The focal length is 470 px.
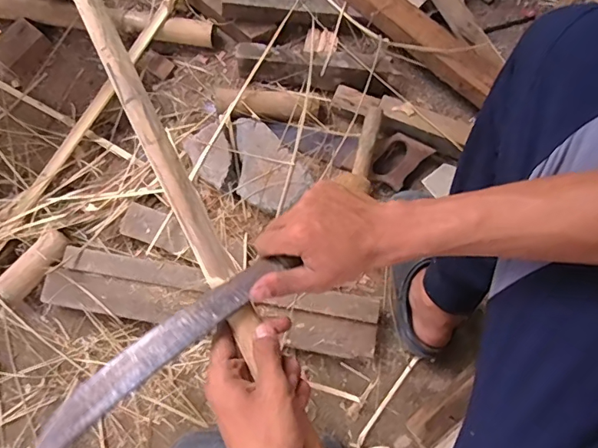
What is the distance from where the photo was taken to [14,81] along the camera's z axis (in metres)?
0.893

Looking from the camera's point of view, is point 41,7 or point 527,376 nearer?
point 527,376

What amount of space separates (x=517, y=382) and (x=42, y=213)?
30.80 inches

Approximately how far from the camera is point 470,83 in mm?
824

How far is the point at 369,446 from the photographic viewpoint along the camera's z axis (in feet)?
2.480

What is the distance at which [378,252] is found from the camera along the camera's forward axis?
0.394 m

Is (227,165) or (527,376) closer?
(527,376)

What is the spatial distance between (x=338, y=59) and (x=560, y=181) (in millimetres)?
548

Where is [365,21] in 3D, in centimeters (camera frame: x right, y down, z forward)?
(12.0, -37.1, 85.7)

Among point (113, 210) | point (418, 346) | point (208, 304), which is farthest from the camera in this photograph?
point (113, 210)

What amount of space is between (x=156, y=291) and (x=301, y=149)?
35.6 cm

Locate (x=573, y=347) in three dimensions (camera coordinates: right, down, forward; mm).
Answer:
(234, 106, 406)

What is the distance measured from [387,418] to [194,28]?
0.773m

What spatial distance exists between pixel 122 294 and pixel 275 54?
49.7 cm

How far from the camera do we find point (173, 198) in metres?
0.431

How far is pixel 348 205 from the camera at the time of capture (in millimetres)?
406

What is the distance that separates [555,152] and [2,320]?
0.871m

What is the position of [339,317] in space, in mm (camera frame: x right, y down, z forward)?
(65, 151, 756)

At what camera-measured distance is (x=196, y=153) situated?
800mm

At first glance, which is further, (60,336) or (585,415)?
(60,336)

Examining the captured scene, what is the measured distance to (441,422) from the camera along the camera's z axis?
694 millimetres

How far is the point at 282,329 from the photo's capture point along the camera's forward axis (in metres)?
0.395

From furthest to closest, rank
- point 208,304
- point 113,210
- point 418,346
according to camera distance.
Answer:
point 113,210, point 418,346, point 208,304
